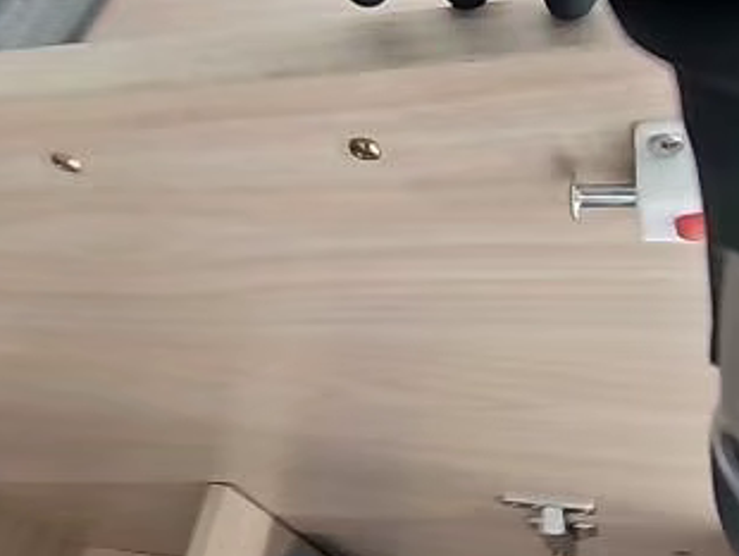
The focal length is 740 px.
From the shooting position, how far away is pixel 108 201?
243mm

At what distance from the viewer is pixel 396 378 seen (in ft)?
1.089

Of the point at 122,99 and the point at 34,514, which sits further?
the point at 34,514

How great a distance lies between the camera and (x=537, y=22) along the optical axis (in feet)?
0.534

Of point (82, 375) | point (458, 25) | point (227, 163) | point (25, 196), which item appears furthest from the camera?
point (82, 375)

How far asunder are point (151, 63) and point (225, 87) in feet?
0.088

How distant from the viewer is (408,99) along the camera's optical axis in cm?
18.2

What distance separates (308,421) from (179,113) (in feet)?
0.799

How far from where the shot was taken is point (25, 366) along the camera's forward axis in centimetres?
40.3

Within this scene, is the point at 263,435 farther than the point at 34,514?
No

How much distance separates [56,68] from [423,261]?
115 millimetres

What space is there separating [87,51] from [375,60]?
0.084 m

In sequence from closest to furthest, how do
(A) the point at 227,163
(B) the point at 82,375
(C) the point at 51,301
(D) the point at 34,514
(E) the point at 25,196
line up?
(A) the point at 227,163, (E) the point at 25,196, (C) the point at 51,301, (B) the point at 82,375, (D) the point at 34,514

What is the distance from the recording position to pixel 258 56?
182 millimetres

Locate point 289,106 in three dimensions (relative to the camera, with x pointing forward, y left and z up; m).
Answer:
(0.186, 0.020, 0.044)

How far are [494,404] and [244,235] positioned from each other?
15.8 cm

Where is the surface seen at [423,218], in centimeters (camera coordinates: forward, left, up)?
(22.7, -1.7, 1.9)

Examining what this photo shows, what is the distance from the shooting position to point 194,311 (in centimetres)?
30.1

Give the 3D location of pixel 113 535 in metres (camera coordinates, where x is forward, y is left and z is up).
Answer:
(0.773, 0.248, -0.248)

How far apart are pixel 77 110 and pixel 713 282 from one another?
0.175 m

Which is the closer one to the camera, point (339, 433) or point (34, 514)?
point (339, 433)

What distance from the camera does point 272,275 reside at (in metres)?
0.262

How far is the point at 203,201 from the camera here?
0.227m
